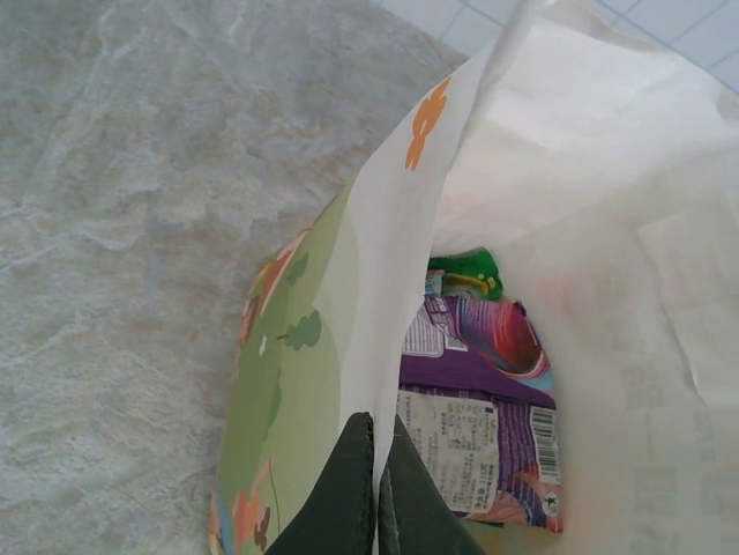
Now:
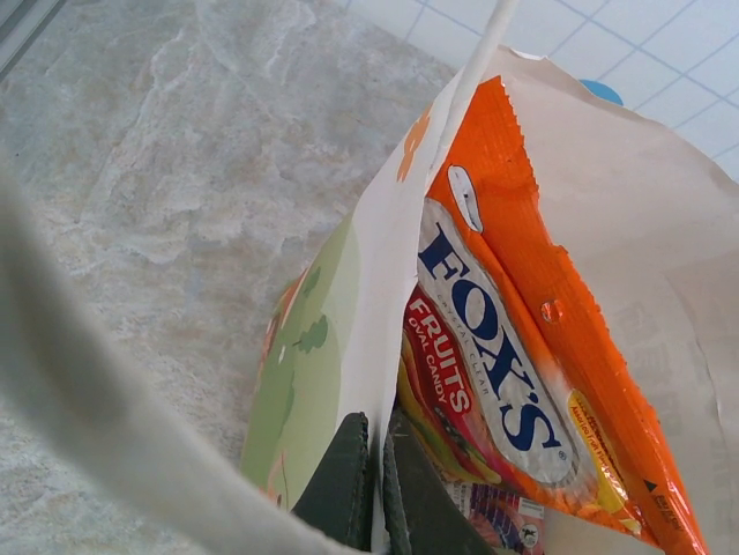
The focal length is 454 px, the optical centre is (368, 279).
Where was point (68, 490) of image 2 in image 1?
[20, 500]
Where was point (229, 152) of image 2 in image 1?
[189, 126]
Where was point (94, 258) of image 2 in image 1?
[40, 245]
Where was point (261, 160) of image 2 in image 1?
[225, 135]
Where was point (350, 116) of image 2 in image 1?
[321, 87]
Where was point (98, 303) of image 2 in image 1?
[47, 295]
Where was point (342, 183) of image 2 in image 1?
[314, 159]
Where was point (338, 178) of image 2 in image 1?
[310, 155]
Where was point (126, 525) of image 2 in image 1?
[87, 532]
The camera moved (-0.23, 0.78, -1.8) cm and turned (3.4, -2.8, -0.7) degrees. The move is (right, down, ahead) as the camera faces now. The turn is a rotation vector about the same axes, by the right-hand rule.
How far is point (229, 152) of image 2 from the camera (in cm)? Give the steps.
Same point in image 1: (189, 126)
Lens distortion: small
With the camera's turn undone = (189, 126) rotated by (-3.4, 2.8, 0.7) degrees = (219, 156)
Shift in x = 219 - 229 = -10 px
Pixels from centre = 219 - 368 = -149 px
Depth = (focal length · move right - pixels from centre · move ahead) / shift = (454 · (-0.23) - (-149) · (-1.8)) / (-10) = (-104.42 - 268.2) / (-10) = -372.62 / (-10) = 37.3 cm
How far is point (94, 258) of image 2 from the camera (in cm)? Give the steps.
Same point in image 1: (40, 245)
Lens distortion: small
With the camera's turn undone = (40, 245) rotated by (-3.4, 2.8, 0.7) degrees = (74, 269)
Shift in x = 74 - 94 = -20 px
Pixels from centre = 74 - 368 = -294 px
Depth = (focal length · move right - pixels from centre · move ahead) / shift = (454 · (-0.23) - (-294) · (-1.8)) / (-20) = (-104.42 - 529.2) / (-20) = -633.62 / (-20) = 31.7 cm
